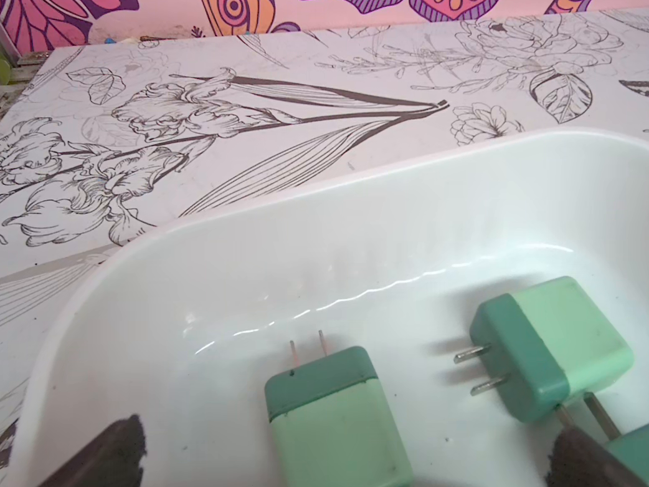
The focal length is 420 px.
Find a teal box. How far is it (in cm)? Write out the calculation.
Location: (339, 448)
Opposite edges: (280, 461), (394, 419)
Span in the image = √((394 - 280)² + (461 - 419)²) = 121 px
Real span ≈ 4.0 cm
Depth = focal length · real span / span in the image = 420 · 4.0 / 121 = 13.9 cm
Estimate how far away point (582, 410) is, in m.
0.166
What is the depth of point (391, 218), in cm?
19.1
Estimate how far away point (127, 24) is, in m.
0.423
